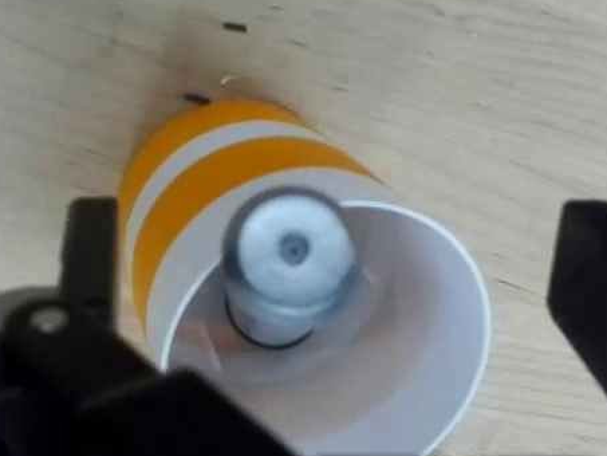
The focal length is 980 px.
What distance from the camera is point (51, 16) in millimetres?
242

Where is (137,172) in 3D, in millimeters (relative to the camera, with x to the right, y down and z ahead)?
(-43, -14, 252)

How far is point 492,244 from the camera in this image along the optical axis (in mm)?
315

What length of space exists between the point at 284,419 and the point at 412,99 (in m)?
0.100

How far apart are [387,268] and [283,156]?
0.049 m

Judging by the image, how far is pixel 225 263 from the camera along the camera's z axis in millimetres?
145

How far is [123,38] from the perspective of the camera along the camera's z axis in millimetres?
251

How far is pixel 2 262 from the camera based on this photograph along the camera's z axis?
26.4 cm

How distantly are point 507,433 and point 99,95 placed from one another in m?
0.184

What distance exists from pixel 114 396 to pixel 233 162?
126 millimetres

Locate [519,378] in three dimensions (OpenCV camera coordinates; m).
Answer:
(0.069, 0.048, 0.340)

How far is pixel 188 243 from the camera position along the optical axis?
8.00 inches

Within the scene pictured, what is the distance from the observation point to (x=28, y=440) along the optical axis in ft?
0.375

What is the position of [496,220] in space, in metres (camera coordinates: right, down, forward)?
(0.057, -0.003, 0.312)

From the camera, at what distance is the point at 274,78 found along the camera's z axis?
10.61 inches

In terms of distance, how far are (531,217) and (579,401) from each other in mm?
74

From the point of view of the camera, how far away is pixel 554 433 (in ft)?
1.164
